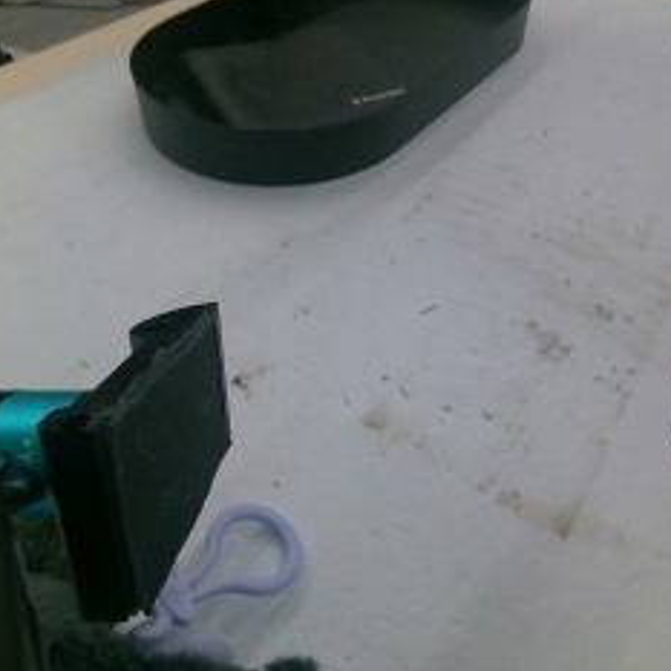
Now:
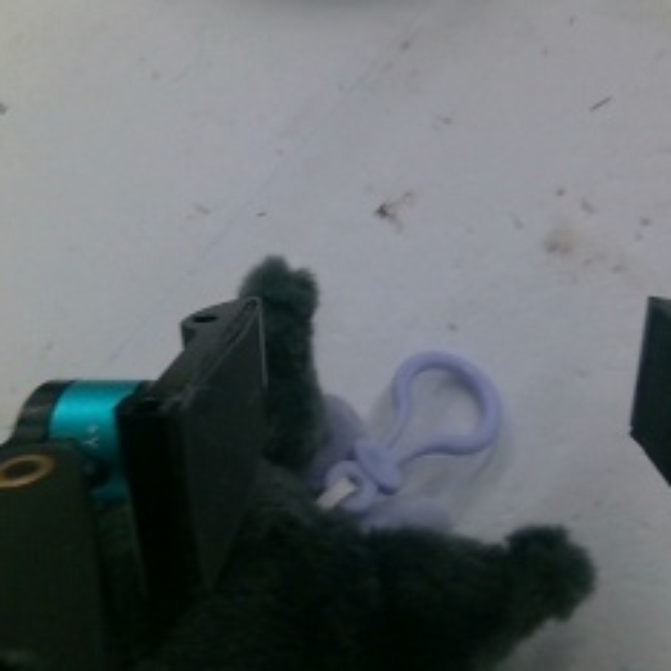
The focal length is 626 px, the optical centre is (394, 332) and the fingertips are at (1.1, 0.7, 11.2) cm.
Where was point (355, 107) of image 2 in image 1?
[233, 291]
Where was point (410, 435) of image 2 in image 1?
[218, 576]
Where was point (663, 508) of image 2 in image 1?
[424, 651]
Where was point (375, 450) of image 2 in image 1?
[178, 587]
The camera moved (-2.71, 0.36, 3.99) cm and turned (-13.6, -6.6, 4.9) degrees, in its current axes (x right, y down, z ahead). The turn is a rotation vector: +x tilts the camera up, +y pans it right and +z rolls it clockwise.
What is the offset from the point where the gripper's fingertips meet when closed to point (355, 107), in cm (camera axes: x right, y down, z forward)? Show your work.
In image 1: (233, 291)
Lens distortion: small
Without the rotation = (233, 291) rotated by (13.6, 6.6, -4.9) degrees = (294, 151)
Parallax in x = 294 - 355 = -61 px
Pixels from centre = 294 - 394 = -100 px
Depth = (focal length * move right - pixels from centre * move ahead) / parallax = (626 * (-2.71) - (-100) * 3.99) / (-61) = (-1696.46 - (-399)) / (-61) = -1297.46 / (-61) = 21.3 cm
Right of the camera = (x - centre x) * depth / focal length = (355 - 394) * 21.3 / 626 = -1.3 cm
Down from the camera = (y - centre y) * depth / focal length = (107 - 332) * 21.3 / 626 = -7.7 cm
From the fingertips = (right, down, depth) - fingertips = (-1.3, -7.7, 21.3) - (1.1, 0.7, 11.2) = (-2.4, -8.4, 10.1) cm
Between the fingers? no
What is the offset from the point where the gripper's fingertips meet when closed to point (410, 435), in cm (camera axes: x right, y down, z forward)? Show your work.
In image 1: (218, 576)
Lens distortion: small
Without the rotation = (218, 576) rotated by (13.6, 6.6, -4.9) degrees = (316, 423)
Parallax in x = 316 - 410 = -94 px
Pixels from centre = 316 - 394 = -78 px
Depth = (focal length * move right - pixels from centre * move ahead) / parallax = (626 * (-2.71) - (-78) * 3.99) / (-94) = (-1696.46 - (-311.22)) / (-94) = -1385.24 / (-94) = 14.7 cm
Right of the camera = (x - centre x) * depth / focal length = (410 - 394) * 14.7 / 626 = 0.4 cm
Down from the camera = (y - centre y) * depth / focal length = (435 - 332) * 14.7 / 626 = 2.4 cm
From the fingertips = (right, down, depth) - fingertips = (0.4, 2.4, 14.7) - (1.1, 0.7, 11.2) = (-0.7, 1.7, 3.5) cm
Between the fingers? no
